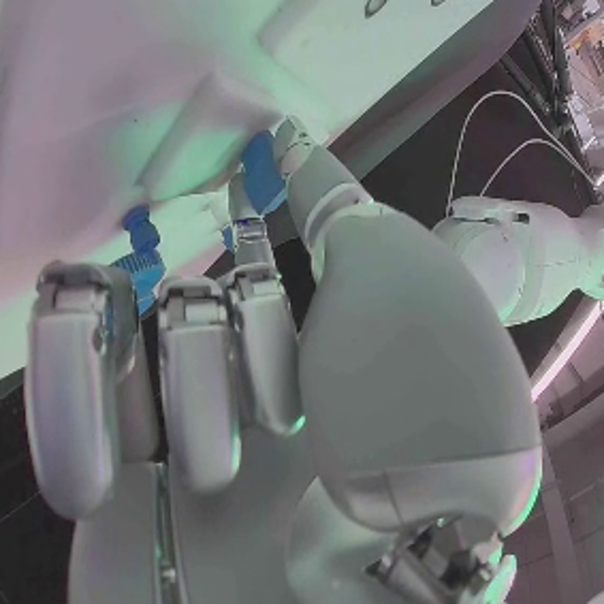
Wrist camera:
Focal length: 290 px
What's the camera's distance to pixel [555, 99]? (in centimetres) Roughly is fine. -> approx. 42 centimetres
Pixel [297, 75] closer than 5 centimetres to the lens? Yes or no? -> no
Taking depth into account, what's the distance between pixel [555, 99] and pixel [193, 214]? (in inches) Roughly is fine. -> approx. 30 inches
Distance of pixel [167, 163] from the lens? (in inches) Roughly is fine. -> approx. 4 inches
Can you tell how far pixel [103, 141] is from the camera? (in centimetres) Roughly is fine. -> approx. 7 centimetres
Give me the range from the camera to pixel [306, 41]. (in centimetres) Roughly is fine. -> approx. 8 centimetres
